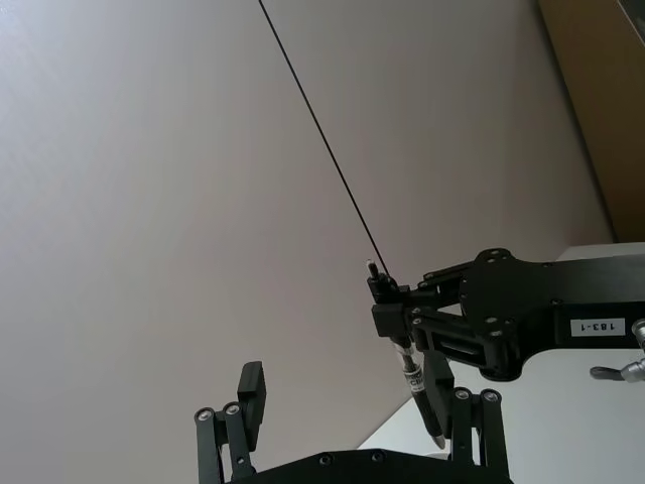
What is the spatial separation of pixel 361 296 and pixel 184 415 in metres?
0.29

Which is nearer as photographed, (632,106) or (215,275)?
(215,275)

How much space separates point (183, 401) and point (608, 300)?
0.46m

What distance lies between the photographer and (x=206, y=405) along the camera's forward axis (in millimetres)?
497

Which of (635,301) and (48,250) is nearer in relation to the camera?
(635,301)

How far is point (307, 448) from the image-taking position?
1.844 feet

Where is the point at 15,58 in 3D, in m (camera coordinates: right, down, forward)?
(-0.315, -0.191, 0.405)

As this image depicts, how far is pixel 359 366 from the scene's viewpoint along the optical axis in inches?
24.05

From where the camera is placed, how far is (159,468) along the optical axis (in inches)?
18.43

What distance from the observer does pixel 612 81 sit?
799 mm

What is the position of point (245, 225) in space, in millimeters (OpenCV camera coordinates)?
(-101, -25, 529)

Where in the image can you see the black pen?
(418, 387)

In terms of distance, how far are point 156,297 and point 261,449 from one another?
0.814 ft

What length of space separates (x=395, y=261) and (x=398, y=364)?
16.8cm

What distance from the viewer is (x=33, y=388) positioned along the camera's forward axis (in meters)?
0.41

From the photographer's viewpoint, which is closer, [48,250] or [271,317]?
[48,250]

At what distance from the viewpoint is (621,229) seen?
0.95 meters

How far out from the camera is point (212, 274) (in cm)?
50.6
